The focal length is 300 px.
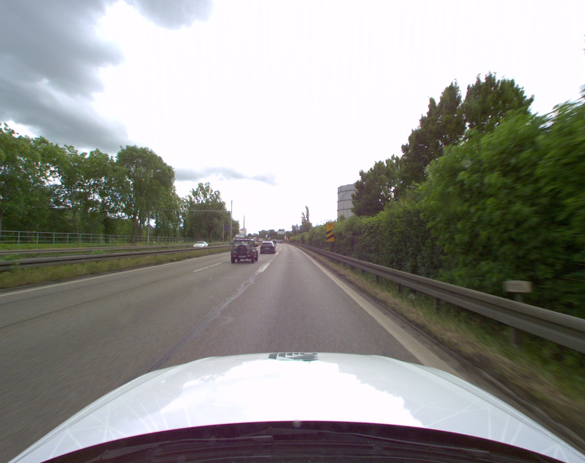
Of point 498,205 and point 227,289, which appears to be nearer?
point 498,205

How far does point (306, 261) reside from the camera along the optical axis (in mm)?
22220

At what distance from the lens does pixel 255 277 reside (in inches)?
499

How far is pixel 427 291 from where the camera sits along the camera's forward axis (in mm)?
5849

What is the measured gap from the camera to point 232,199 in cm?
4977

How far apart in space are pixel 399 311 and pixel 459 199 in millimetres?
2371

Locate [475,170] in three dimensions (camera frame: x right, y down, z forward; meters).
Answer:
(3.15, -1.02, 5.26)

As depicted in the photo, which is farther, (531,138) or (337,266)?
(337,266)

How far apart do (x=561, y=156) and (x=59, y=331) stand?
7.87 meters

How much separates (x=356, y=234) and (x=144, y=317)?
12.4 m

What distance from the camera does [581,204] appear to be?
3.56 meters

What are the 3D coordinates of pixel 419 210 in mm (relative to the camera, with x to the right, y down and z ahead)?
(2812, -458, 6725)

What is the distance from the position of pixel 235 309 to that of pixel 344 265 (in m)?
9.56

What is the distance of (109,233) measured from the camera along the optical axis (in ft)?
159

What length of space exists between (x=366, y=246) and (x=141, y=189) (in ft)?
140

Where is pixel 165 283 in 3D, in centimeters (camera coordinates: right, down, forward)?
(-470, 189, 1099)

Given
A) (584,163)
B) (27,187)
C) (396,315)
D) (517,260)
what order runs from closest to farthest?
(584,163), (517,260), (396,315), (27,187)

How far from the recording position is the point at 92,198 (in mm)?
44880

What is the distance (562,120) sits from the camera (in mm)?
3768

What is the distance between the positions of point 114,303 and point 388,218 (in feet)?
28.2

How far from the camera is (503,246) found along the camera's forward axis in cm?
441

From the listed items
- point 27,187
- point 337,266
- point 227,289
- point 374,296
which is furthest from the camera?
point 27,187

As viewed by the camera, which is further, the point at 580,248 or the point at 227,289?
the point at 227,289
